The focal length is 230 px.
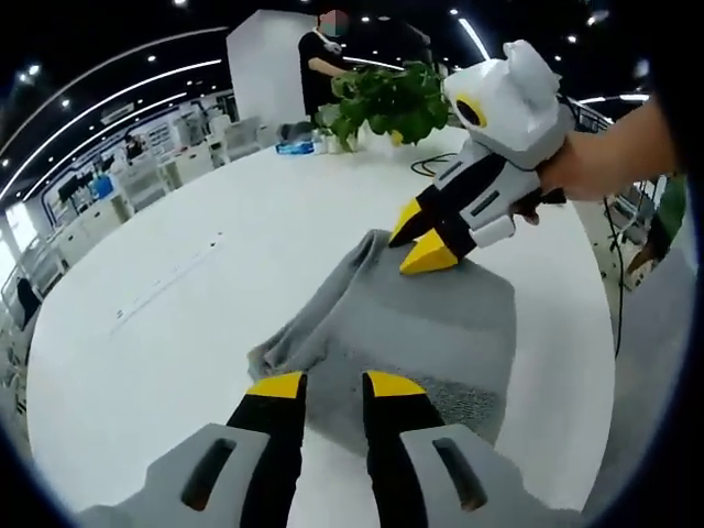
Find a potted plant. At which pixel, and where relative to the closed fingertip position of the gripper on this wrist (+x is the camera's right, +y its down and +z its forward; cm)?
(385,99), offset (10.1, -47.8, 34.3)

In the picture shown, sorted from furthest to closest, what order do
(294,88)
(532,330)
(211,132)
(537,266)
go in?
(211,132)
(294,88)
(537,266)
(532,330)

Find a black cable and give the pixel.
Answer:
(435, 165)

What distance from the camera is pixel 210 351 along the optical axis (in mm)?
194

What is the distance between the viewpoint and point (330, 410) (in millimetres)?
148

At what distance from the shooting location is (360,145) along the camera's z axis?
0.73 metres

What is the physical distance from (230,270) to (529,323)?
368 mm

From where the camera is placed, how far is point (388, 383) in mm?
94

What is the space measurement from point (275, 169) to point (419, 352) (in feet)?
2.12

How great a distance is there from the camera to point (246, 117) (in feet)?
8.60

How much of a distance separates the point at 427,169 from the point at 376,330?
48.8 centimetres

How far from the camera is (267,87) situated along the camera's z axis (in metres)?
2.19

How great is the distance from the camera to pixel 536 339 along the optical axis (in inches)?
6.73

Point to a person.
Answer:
[319, 61]

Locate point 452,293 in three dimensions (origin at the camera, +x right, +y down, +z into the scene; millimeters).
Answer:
(95, 21, 193)

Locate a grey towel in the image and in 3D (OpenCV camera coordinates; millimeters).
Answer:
(440, 330), at (76, 49, 174)

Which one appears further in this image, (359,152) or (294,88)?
(294,88)

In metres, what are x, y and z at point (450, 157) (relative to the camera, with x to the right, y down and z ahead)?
(0.330, -0.355, 0.627)

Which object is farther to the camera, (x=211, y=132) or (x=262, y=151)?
(x=211, y=132)

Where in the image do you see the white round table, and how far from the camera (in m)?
[165, 363], 0.179 m

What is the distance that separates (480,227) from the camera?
150mm

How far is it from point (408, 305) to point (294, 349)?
103 mm
